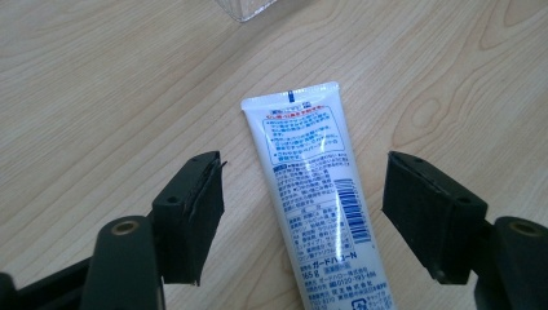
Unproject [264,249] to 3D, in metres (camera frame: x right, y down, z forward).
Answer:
(-0.006, 0.053, 0.157)

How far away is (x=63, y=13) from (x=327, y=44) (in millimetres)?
192

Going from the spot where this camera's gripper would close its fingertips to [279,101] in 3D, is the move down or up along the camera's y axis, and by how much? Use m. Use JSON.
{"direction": "up", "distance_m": 0.041}

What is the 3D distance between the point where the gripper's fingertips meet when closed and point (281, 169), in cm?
3.5

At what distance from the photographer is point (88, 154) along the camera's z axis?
173mm

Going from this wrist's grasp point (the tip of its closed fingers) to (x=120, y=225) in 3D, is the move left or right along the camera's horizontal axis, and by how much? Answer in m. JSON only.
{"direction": "left", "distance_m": 0.046}

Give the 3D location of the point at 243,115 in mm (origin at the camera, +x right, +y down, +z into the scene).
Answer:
(-19, -25, 179)

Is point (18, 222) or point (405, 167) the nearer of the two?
point (405, 167)

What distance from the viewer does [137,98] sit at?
0.183 metres

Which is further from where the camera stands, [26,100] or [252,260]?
[26,100]

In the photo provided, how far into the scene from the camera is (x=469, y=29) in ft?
0.641

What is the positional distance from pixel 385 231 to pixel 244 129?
0.336 feet

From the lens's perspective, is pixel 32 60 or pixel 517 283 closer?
pixel 517 283

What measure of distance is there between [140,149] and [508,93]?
0.239 meters

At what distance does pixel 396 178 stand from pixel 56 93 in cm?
21.3

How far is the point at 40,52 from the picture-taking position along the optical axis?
194 millimetres

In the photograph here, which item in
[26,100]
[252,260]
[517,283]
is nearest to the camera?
[517,283]

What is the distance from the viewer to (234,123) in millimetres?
178

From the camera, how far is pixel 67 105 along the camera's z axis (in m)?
0.182

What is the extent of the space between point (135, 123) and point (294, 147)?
103mm

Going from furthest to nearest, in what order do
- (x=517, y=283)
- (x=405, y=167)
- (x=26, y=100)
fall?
1. (x=26, y=100)
2. (x=405, y=167)
3. (x=517, y=283)

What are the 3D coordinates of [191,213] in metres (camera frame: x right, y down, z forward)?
(-0.021, 0.015, 0.072)

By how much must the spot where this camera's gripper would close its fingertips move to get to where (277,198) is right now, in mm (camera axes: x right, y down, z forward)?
(-8, 15, 31)

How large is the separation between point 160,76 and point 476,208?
18.5 centimetres

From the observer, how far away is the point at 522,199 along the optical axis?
16.2cm

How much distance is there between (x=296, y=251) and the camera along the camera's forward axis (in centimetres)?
13.3

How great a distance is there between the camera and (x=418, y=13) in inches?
7.85
